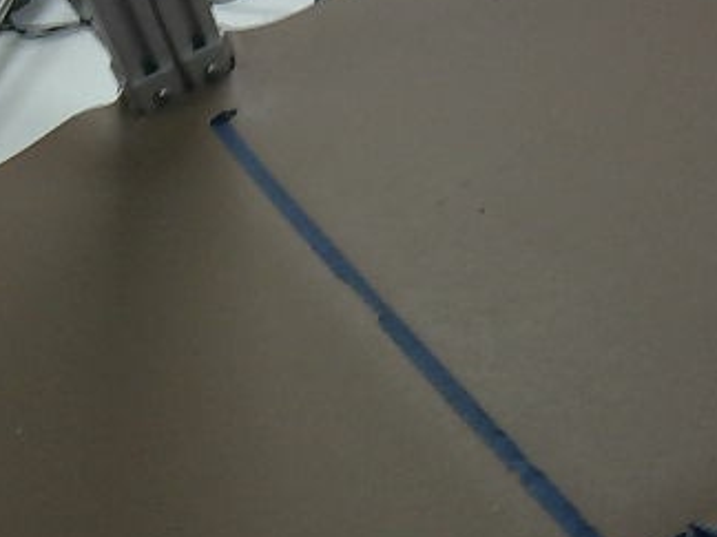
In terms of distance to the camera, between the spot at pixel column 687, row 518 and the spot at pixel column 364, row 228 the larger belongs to the spot at pixel column 364, row 228.
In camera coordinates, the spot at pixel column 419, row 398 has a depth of 15.8 inches.
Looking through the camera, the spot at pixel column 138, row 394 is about 16.5 inches away.
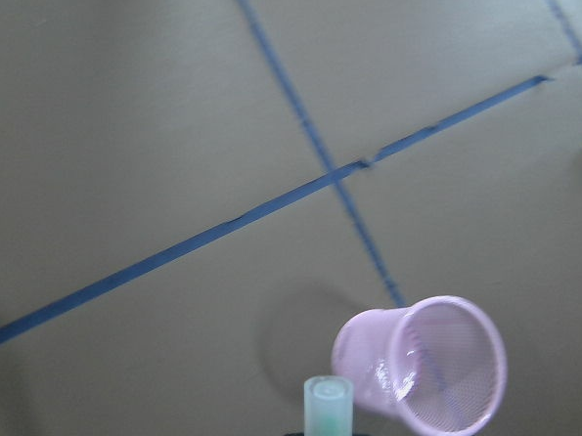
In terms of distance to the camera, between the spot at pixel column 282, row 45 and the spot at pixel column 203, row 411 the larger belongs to the spot at pixel column 282, row 45.
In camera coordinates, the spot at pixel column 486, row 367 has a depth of 12.8 inches.
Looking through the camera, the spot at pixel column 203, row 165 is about 15.4 inches away.
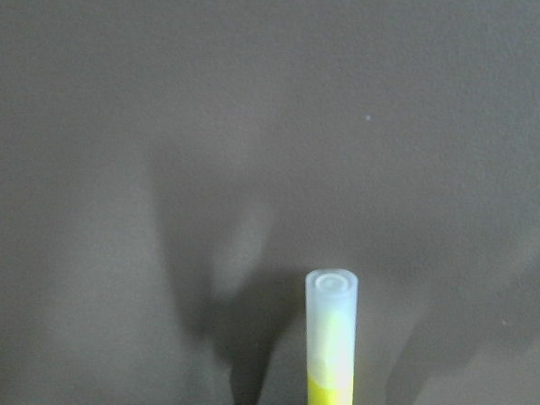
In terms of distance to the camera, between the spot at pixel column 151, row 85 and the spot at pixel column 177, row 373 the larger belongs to the spot at pixel column 177, row 373.
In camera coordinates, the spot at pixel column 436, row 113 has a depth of 4.6 inches.
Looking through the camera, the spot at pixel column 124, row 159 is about 5.0 inches away.
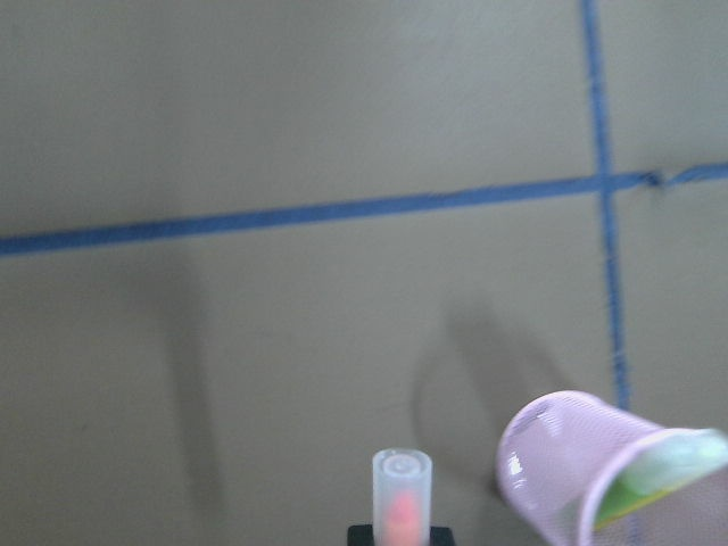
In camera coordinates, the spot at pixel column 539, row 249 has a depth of 12.6 inches.
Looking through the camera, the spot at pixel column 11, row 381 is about 11.0 inches away.
